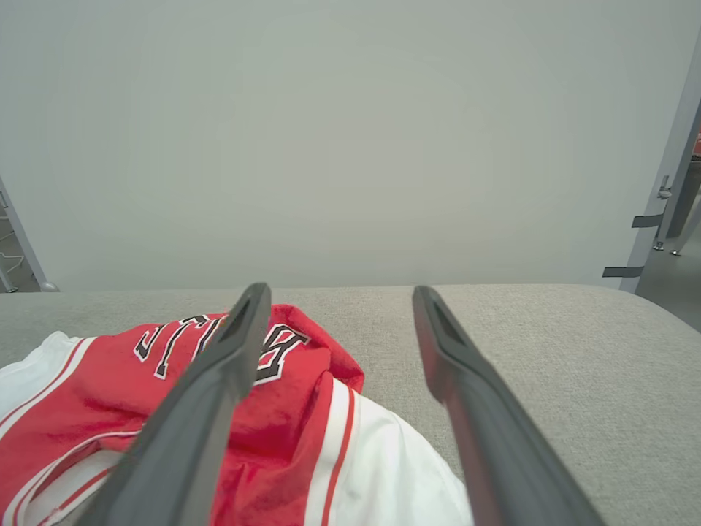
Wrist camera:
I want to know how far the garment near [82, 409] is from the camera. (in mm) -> about 256 mm
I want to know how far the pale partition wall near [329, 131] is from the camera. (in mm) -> about 571 mm
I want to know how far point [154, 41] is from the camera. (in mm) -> about 531 mm
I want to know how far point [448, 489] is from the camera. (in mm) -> about 201 mm
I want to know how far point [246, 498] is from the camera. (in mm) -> about 184 mm
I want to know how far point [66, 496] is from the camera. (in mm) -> about 214 mm
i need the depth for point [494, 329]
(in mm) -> about 375 mm
